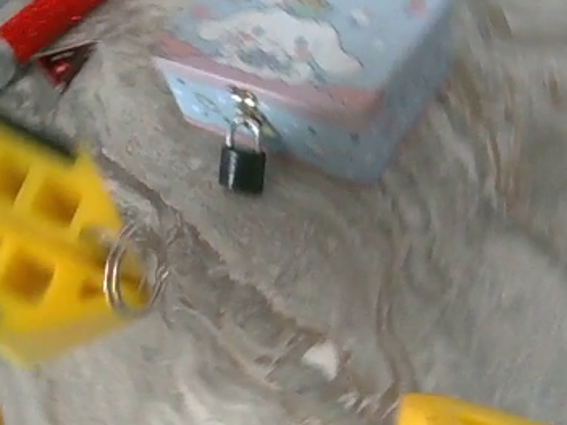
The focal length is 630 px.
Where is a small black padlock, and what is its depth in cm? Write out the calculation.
Pixel: (241, 173)
Edge pixels: (239, 193), (249, 116)
Span in pixels = √((249 − 239)² + (193 − 116)²) = 78 px
Real span ≈ 5.3 cm
Depth = focal length × real span / span in pixels = 630 × 5.3 / 78 = 42.8 cm
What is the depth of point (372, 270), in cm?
37.8
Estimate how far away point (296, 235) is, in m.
0.41
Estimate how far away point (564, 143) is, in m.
0.39
